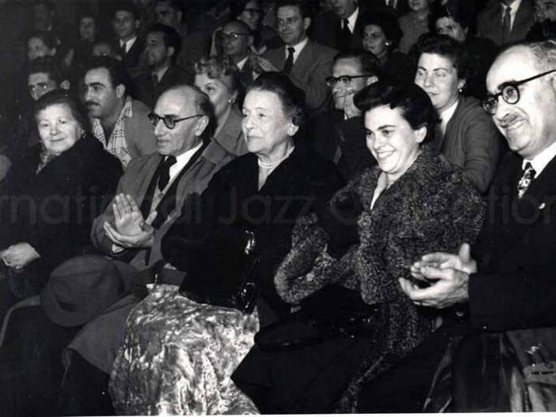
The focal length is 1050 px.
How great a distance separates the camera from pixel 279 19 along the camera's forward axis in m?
6.24

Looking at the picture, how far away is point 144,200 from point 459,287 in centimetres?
193

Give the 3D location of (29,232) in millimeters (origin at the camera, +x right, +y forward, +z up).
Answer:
(-1475, 6194, -143)

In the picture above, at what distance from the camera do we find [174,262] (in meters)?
6.11

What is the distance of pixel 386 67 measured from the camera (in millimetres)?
6002

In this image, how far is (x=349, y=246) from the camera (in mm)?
5785

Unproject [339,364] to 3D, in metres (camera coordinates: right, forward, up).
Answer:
(0.34, 5.78, -0.86)

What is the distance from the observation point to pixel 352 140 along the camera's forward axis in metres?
5.96

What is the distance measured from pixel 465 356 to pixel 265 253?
1.25 metres

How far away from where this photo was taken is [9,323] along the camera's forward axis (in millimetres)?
6168

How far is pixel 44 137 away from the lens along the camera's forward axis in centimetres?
628

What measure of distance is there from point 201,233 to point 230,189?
30 centimetres

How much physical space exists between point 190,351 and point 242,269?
546mm

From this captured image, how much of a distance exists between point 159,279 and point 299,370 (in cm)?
99

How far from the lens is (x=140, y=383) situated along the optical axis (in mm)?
5982

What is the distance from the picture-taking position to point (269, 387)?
232 inches

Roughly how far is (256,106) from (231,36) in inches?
18.8

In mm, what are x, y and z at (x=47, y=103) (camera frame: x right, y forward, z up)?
(-1380, 6267, 628)
